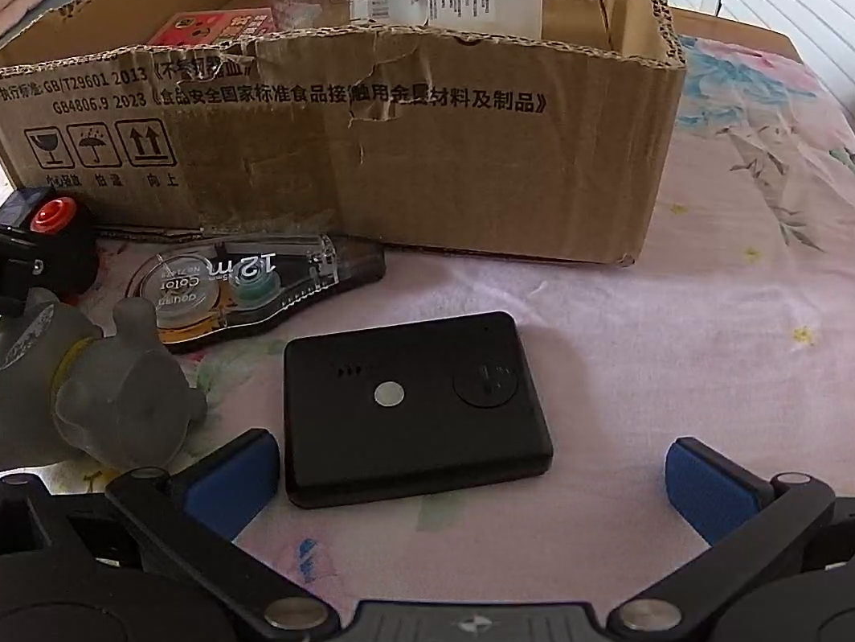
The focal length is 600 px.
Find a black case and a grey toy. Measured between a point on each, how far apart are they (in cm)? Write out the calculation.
Black case: at (465, 423), depth ≈ 14.9 cm
Grey toy: at (55, 390), depth ≈ 12.0 cm
Gap in the image plane ≈ 10.1 cm
Depth gap = 14.9 - 12.0 = 2.9 cm
Distance = √(gap in the image plane² + depth gap²) = √(10.1² + 2.9²) = 10.5 cm
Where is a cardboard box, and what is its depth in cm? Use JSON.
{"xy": [381, 133], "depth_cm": 16.1}
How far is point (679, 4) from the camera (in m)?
0.833
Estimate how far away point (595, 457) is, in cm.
15.1
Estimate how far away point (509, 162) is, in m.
0.164
